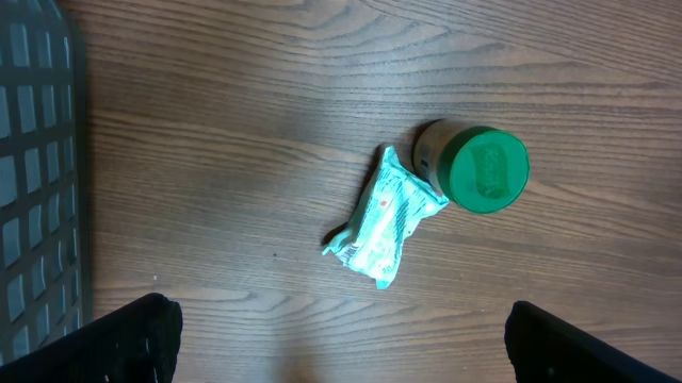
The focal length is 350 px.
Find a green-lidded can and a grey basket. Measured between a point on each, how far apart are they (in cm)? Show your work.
Green-lidded can: pixel (472, 163), depth ≈ 25.5 cm
Grey basket: pixel (46, 307), depth ≈ 23.4 cm
Gap in the image plane ≈ 31.4 cm
Depth gap = 25.5 - 23.4 = 2.1 cm
Distance = sqrt(gap in the image plane^2 + depth gap^2) = sqrt(31.4^2 + 2.1^2) = 31.5 cm
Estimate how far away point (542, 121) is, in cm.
34.2
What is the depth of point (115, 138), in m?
0.30
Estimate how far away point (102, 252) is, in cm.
32.4
